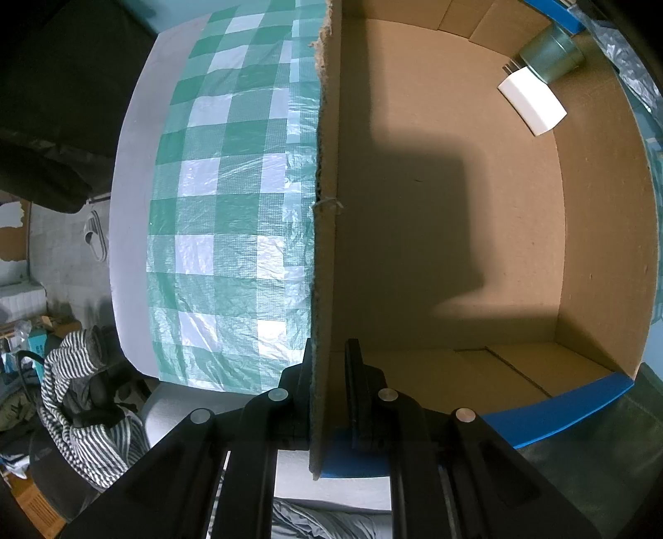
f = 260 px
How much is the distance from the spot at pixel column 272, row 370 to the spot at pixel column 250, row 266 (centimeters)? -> About 7.8 centimeters.
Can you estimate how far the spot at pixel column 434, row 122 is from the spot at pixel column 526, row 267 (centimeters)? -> About 13.6 centimeters.
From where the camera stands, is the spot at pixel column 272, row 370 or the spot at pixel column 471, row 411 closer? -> The spot at pixel column 471, row 411.
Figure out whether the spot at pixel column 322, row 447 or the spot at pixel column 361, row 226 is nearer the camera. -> The spot at pixel column 322, row 447.
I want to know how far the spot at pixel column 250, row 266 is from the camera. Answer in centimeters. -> About 16.8 centimeters.
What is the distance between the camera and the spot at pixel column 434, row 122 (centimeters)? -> About 15.0 centimeters.
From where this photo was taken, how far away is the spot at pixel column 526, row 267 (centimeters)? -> About 16.2 centimeters.
